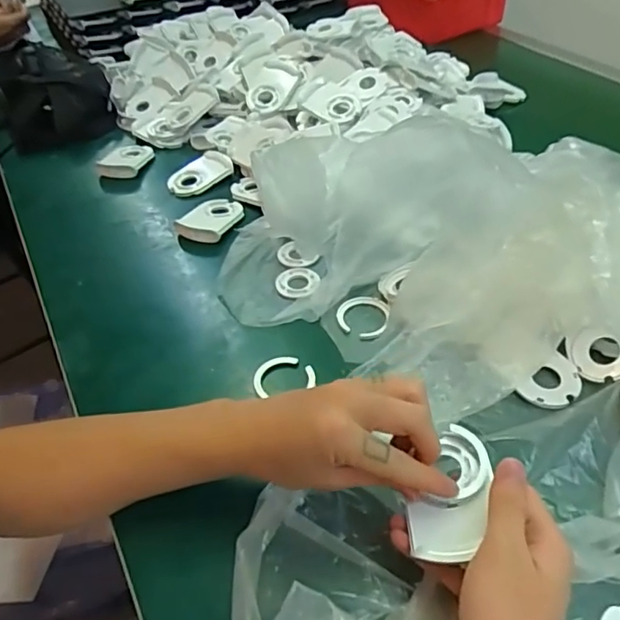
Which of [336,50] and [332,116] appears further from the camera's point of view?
[336,50]

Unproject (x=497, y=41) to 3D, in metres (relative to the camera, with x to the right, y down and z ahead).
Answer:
(0.379, -0.543, 1.154)

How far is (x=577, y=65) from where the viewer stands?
3.688 ft

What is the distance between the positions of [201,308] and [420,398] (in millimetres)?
284

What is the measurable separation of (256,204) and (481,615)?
20.20 inches

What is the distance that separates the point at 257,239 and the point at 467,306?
0.24m

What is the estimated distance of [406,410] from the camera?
335 millimetres

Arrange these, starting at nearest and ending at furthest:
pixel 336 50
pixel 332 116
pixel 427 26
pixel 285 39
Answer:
pixel 332 116, pixel 336 50, pixel 285 39, pixel 427 26

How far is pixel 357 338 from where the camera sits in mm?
521

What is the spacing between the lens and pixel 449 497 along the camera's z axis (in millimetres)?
342

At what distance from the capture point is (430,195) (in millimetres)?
578

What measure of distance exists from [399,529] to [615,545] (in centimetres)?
13.7

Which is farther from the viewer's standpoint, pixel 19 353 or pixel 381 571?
pixel 19 353

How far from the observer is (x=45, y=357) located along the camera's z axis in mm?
1666

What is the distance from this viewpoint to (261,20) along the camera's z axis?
95.8cm

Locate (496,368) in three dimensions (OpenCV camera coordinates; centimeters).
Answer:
(14.6, 4.6, 44.7)

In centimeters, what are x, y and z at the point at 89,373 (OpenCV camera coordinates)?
(-19.2, 5.5, 49.6)

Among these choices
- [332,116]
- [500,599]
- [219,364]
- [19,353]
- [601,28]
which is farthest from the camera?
[19,353]

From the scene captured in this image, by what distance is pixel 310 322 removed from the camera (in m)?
0.54

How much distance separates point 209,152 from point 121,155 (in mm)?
127

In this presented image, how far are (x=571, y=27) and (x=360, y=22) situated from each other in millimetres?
939

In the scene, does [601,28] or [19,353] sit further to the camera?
[19,353]

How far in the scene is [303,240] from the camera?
53.3 centimetres
